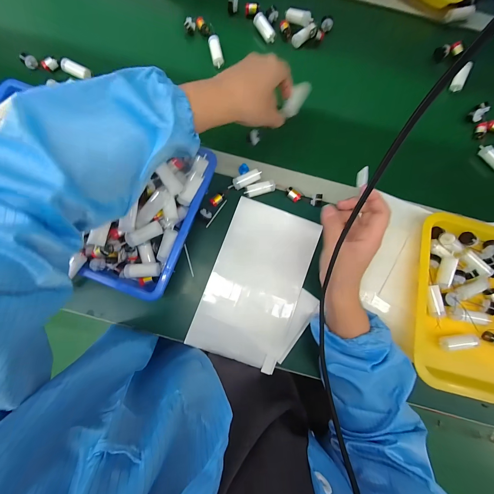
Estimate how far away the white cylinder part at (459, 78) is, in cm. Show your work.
Endpoints: (469, 61), (454, 92)
Physical span ≈ 6.9 cm
Span in the image = sqrt((469 - 454)^2 + (92 - 61)^2) = 34 px
Focal length ≈ 250 px
Distance from the camera = focal length * physical span / span in the image = 250 * 6.9 / 34 = 50.7 cm
